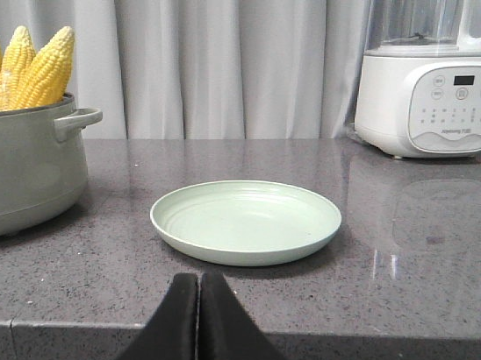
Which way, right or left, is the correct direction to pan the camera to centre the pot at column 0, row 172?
Left.
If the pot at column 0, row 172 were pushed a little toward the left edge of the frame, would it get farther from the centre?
Yes.
